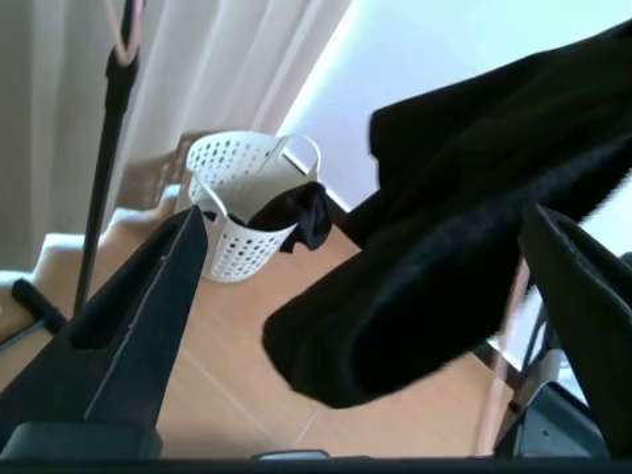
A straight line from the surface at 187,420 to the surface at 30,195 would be 64 cm long.
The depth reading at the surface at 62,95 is 86 cm.
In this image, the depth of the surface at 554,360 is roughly 46 cm.
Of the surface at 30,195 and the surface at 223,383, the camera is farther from the surface at 223,383.
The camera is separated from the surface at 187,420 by 109 cm.
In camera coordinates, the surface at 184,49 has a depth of 96 cm.
